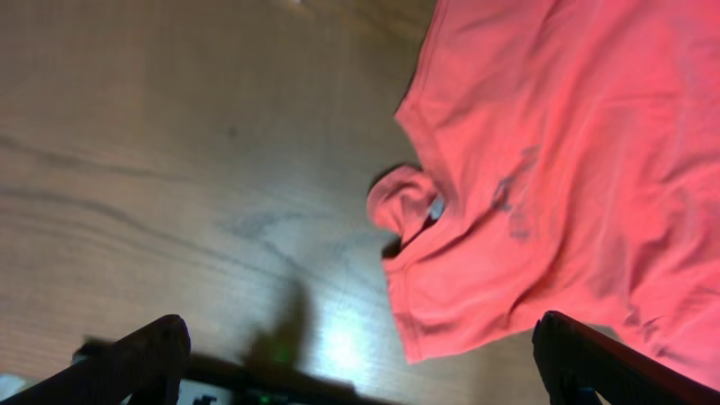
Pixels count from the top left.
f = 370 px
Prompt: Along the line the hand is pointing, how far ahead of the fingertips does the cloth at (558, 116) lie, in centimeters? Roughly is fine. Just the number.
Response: 30

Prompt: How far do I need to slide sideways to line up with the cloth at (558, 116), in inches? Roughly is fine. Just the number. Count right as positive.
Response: 8

